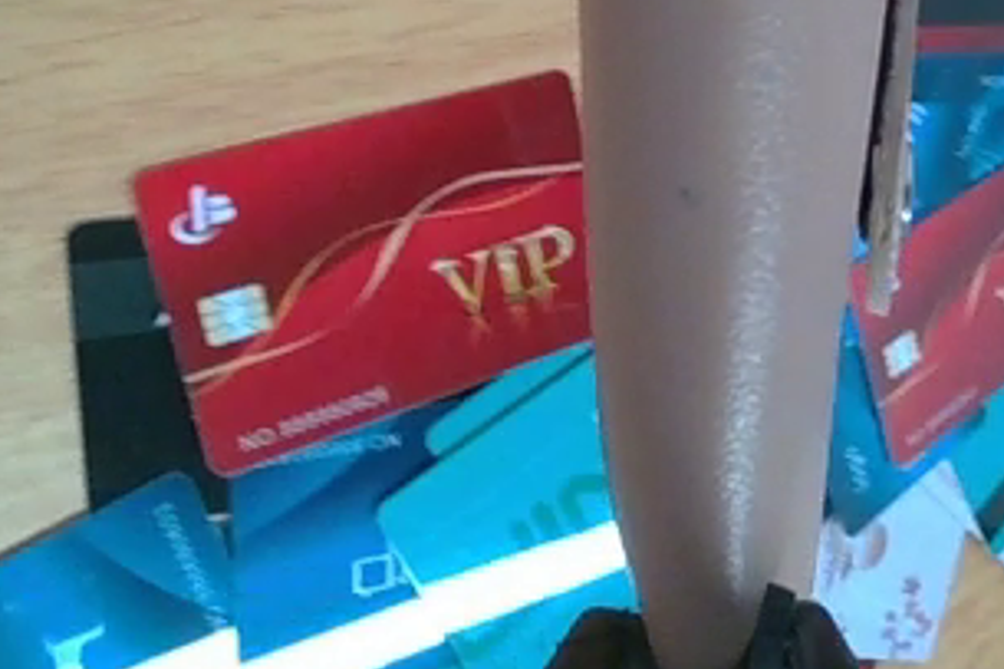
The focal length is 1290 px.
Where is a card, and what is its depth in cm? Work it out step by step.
Pixel: (353, 271)
Opposite edges: (346, 118), (417, 403)
Apparent size = sqrt((417 - 346)^2 + (403 - 118)^2) = 294 px
Real size: about 5.4 cm
Distance from the camera = focal length * real size / apparent size = 1290 * 5.4 / 294 = 23.7 cm
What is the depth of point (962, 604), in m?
0.35
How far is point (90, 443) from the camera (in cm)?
21.1
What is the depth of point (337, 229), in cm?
23.0
